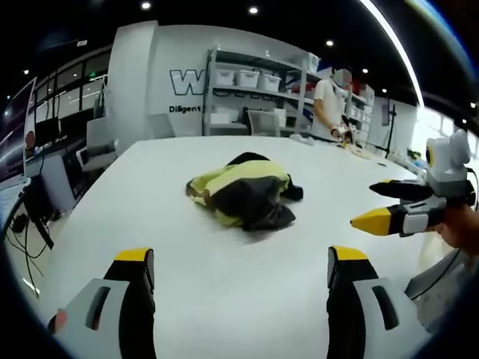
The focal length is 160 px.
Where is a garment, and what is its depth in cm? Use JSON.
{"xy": [242, 191], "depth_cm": 27.1}
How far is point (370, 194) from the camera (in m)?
0.446
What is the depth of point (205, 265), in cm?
20.7
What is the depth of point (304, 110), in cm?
310.8
